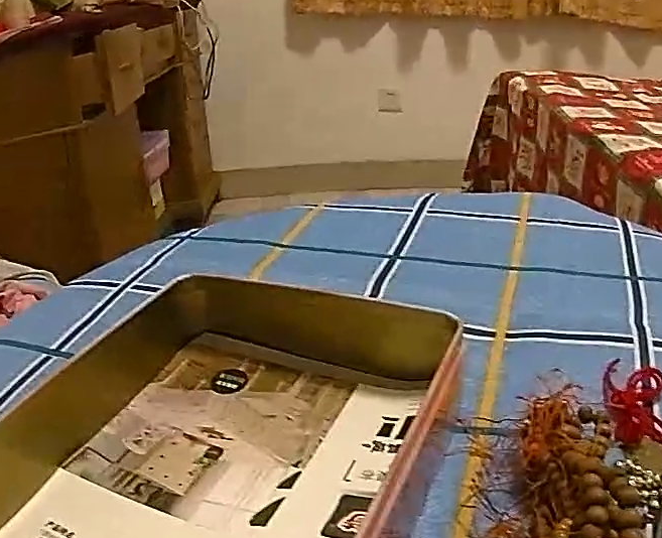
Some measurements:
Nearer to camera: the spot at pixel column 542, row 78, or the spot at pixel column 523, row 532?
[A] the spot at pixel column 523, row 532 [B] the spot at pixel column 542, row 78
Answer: A
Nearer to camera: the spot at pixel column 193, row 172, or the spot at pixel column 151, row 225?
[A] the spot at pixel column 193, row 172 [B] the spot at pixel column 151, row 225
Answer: B
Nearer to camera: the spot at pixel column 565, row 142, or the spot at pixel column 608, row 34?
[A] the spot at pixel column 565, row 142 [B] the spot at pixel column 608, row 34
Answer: A
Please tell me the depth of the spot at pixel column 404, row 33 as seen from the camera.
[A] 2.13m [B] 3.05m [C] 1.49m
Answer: A
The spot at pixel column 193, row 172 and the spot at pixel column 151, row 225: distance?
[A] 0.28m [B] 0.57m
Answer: B
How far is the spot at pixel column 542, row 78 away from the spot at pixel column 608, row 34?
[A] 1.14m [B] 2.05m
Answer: A
